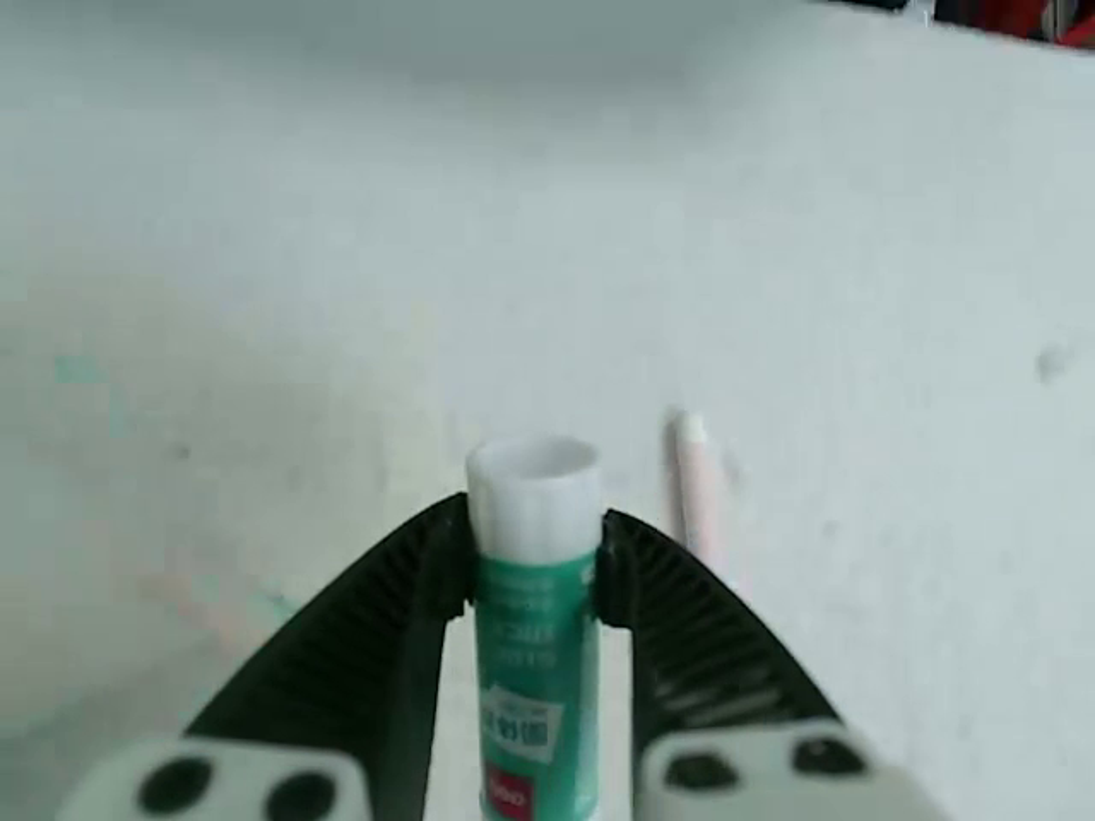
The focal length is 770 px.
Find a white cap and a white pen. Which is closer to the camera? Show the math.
White cap: at (532, 490), depth ≈ 12.3 cm
White pen: at (697, 478), depth ≈ 34.1 cm
Comparison: 12.3 < 34.1
Answer: white cap
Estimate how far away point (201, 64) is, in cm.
38.3
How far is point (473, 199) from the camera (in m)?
0.372
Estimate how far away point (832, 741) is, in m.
0.081
